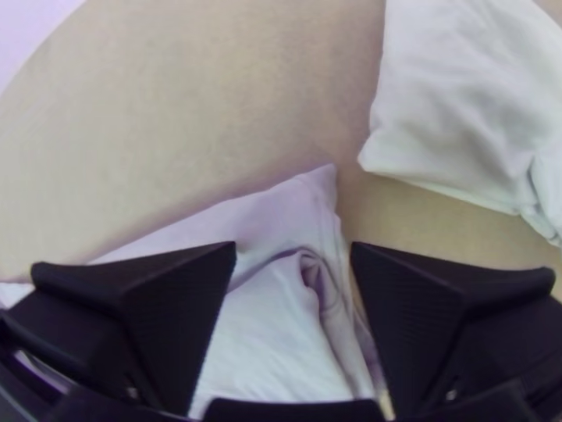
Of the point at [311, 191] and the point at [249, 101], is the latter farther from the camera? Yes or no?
Yes
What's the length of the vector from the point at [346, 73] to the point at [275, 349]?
148 mm
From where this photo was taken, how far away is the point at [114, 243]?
167 mm
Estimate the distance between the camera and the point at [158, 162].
151 mm
